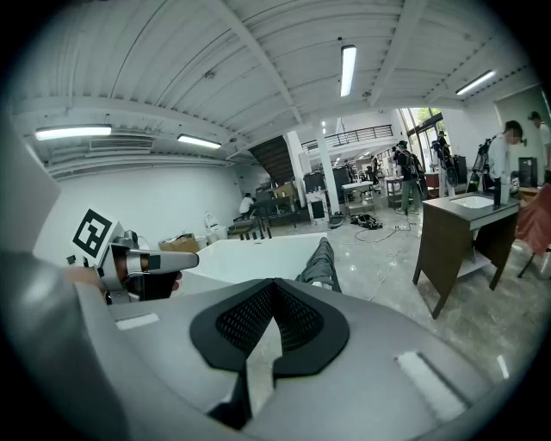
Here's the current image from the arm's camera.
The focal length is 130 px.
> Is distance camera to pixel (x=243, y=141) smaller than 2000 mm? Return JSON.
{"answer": false}
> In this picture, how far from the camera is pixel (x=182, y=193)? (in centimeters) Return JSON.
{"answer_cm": 317.4}
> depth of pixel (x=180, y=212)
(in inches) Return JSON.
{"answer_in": 120.4}
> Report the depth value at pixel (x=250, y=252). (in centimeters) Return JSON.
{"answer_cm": 144.9}
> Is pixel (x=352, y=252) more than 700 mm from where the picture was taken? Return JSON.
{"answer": true}
